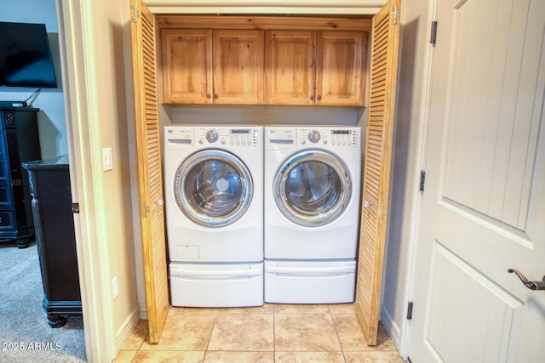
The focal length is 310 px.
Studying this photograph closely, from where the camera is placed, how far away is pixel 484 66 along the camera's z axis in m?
1.13

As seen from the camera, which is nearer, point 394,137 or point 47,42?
point 394,137

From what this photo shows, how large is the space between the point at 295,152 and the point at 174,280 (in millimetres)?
1225

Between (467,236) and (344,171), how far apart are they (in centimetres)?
94

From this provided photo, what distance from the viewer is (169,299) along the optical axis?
88.4 inches

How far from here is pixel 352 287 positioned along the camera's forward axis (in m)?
2.22

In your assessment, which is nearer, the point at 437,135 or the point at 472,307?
the point at 472,307

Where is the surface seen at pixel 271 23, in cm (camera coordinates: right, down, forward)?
(-1, -109, 214)

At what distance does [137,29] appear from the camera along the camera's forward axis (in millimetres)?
1532

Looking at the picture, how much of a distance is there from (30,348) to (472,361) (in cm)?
225

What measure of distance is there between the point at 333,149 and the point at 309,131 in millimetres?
195

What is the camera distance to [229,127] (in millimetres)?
2008

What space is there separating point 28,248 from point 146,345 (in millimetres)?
2185

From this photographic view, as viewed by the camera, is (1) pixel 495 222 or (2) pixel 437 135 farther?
(2) pixel 437 135

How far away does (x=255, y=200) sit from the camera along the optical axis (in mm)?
2092

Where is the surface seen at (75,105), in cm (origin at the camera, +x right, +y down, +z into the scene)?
(-92, -35, 144)

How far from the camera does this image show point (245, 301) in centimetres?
220

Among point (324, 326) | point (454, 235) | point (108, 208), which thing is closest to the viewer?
point (454, 235)

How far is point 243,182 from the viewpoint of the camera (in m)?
2.08

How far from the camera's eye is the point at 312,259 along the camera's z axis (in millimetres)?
2180

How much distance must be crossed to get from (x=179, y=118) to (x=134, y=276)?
1293 millimetres

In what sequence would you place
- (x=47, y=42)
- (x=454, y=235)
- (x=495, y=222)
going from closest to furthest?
(x=495, y=222) → (x=454, y=235) → (x=47, y=42)

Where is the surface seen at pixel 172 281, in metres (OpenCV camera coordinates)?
(-0.70, 0.70, 2.16)
